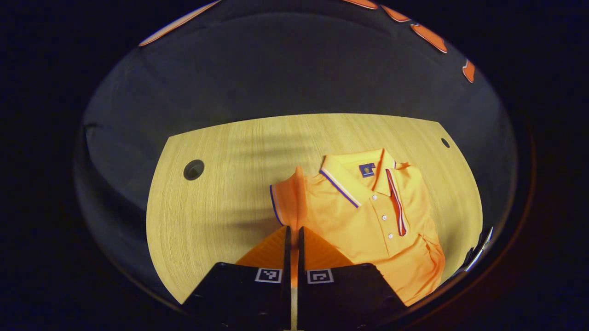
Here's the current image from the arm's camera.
Of the two, the spot at pixel (284, 150) and the shared table at (216, 202), the one nearest the camera is the shared table at (216, 202).
From where the picture was taken, the orange polo shirt at (367, 215) is about 22.9 cm away.
Measured from the camera, the spot at pixel (363, 233) is 21.1 cm away.
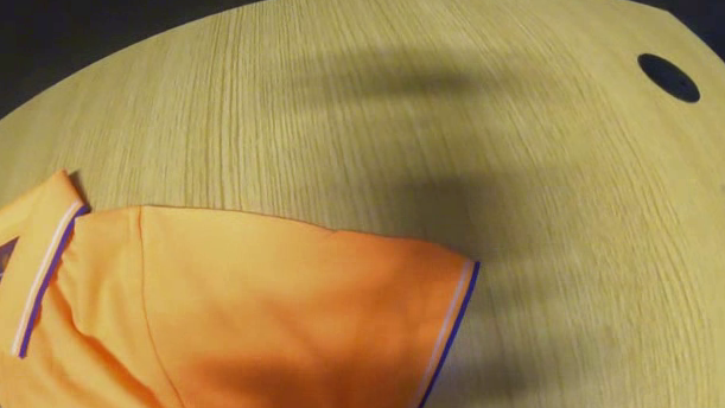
Of the two, the spot at pixel (643, 236) and the spot at pixel (462, 75), the one nearest the camera is the spot at pixel (643, 236).
From where the picture was taken, the sleeve at (356, 319) is about 13.2 cm away.
Measured from the camera, the spot at pixel (466, 244) is 14.6 cm away.
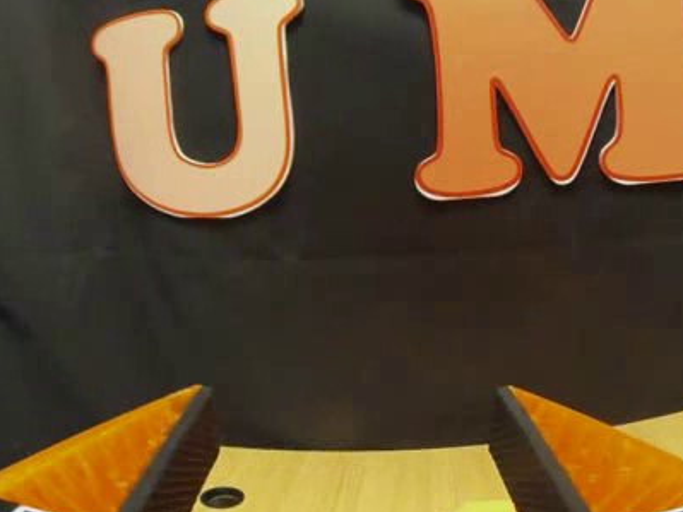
From where the picture was taken, the spot at pixel (564, 139) is about 58.2 cm away.
Measured from the camera, the spot at pixel (238, 504) is 62.8 cm away.
